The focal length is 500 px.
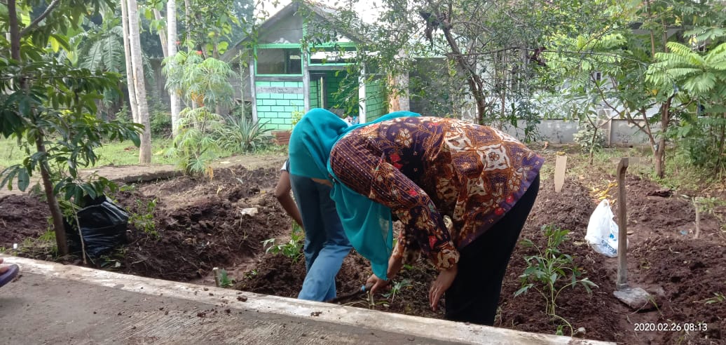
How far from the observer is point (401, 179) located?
194cm

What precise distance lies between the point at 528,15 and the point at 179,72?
584cm

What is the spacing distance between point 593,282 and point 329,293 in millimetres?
1847

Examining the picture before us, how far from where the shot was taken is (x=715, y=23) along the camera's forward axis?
20.5 ft

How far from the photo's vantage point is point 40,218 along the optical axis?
4.80 metres

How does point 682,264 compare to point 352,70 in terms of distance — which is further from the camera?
point 352,70

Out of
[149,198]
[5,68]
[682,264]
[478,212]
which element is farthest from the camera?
[149,198]

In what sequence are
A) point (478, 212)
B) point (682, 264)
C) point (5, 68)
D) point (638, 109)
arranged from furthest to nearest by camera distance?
point (638, 109) → point (682, 264) → point (5, 68) → point (478, 212)

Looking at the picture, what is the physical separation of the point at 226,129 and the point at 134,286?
29.7ft

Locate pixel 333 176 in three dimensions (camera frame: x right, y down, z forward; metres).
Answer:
(-0.13, 0.02, 2.20)

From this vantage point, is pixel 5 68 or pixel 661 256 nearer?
pixel 5 68

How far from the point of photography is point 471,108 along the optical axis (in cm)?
465

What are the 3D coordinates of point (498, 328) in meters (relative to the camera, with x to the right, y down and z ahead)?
(0.56, 0.64, 2.09)

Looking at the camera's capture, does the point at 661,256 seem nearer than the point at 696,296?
No

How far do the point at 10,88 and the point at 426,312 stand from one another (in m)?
2.91

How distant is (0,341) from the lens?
6.99ft

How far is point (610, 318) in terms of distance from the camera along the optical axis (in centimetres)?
303

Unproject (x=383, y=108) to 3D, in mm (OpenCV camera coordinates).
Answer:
(214, -664, 5223)

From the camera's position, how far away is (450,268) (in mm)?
2049

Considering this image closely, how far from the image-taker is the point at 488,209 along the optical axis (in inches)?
81.7

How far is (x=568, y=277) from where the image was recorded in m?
3.50

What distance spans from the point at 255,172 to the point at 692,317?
6.37m

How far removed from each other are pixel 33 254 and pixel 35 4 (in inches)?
70.6
